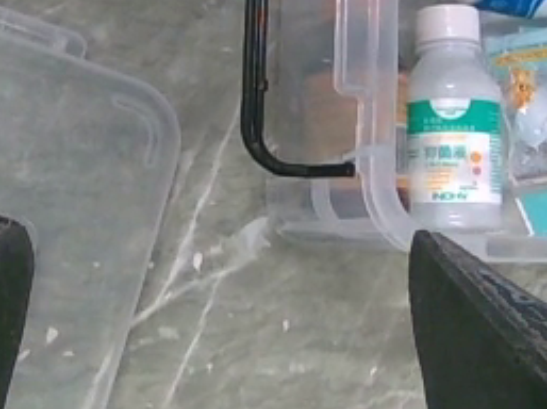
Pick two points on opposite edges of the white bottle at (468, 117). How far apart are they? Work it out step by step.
Actual span ≈ 3.9 cm
Endpoints: (409, 117), (501, 117)
Apparent span = 501 - 409 = 92 px
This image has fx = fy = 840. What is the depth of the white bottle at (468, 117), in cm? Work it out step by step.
Distance = focal length · actual span / apparent span = 840 · 3.9 / 92 = 35.6 cm
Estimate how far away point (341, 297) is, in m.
0.38
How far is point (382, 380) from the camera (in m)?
0.38
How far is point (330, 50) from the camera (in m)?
0.39
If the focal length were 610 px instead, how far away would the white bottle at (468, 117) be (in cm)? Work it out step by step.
Distance = focal length · actual span / apparent span = 610 · 3.9 / 92 = 25.9 cm
